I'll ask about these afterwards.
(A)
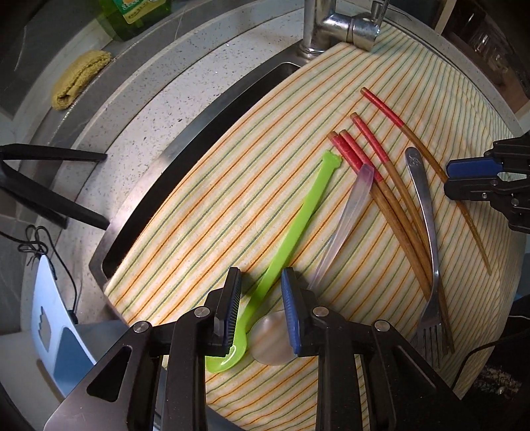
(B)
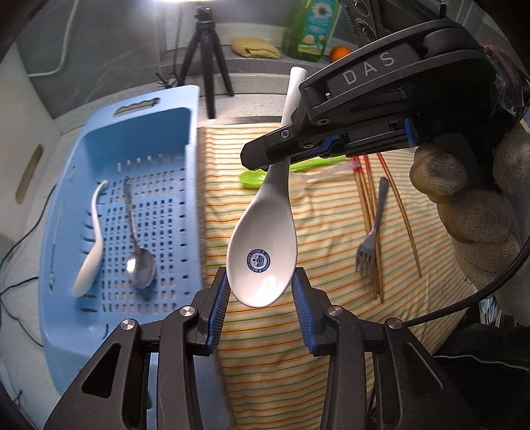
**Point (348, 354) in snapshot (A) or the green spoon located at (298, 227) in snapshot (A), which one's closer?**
point (348, 354) in snapshot (A)

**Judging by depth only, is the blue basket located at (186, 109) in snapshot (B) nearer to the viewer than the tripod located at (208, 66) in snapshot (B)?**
Yes.

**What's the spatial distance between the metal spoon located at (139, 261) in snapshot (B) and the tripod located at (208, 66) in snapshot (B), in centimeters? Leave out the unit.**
30.4

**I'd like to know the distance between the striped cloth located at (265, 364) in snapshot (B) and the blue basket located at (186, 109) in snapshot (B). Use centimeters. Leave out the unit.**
28.6

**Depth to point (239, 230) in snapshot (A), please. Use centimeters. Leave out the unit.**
13.1

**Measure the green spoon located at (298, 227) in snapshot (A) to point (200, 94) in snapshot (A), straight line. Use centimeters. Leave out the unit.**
20.0

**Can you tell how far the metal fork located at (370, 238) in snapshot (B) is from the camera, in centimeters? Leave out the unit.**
21.9

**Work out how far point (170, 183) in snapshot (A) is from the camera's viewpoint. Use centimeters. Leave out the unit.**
18.1

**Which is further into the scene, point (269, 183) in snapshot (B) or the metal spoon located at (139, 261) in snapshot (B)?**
metal spoon located at (139, 261) in snapshot (B)

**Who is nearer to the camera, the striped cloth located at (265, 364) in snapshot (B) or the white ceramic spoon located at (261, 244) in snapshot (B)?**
white ceramic spoon

